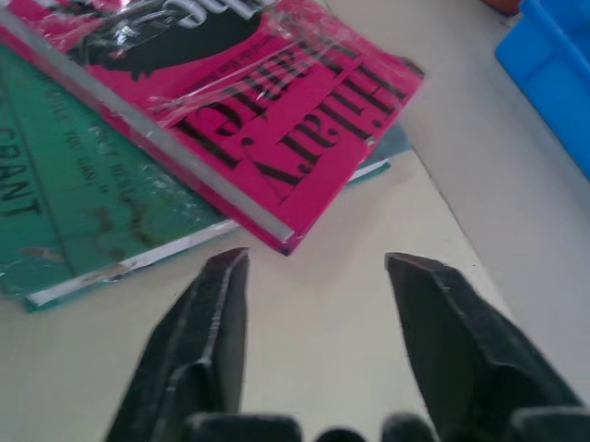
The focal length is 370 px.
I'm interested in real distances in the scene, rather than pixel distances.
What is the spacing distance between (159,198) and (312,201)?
0.252 feet

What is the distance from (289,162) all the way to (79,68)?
108mm

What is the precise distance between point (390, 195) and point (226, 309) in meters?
0.232

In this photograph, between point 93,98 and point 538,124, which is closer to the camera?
point 93,98

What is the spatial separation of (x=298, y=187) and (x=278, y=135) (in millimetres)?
31

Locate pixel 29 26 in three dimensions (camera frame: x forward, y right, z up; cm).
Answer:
(16.9, -12.5, 9.1)

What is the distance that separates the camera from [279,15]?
9.10 inches

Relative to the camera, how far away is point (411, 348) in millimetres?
87

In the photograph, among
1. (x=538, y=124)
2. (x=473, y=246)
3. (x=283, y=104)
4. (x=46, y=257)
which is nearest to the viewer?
(x=46, y=257)

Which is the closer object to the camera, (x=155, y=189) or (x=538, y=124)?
(x=155, y=189)

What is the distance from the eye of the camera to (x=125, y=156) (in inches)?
7.28

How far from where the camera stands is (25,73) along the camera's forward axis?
182 millimetres

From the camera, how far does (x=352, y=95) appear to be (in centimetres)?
22.2

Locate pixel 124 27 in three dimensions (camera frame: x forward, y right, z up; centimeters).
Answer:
(18.5, -8.7, 9.9)

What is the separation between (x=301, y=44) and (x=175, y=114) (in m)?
0.100

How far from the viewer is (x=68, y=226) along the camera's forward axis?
0.163m

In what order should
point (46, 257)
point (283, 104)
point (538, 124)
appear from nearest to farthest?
point (46, 257) < point (283, 104) < point (538, 124)

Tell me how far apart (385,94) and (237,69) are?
0.095 metres

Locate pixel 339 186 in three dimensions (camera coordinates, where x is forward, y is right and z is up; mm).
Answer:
(191, 23, 18)

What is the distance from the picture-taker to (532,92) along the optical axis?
1.248ft

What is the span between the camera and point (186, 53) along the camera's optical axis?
19.2 cm

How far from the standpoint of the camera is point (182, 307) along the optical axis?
2.74 inches

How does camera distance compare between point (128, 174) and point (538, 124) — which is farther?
point (538, 124)
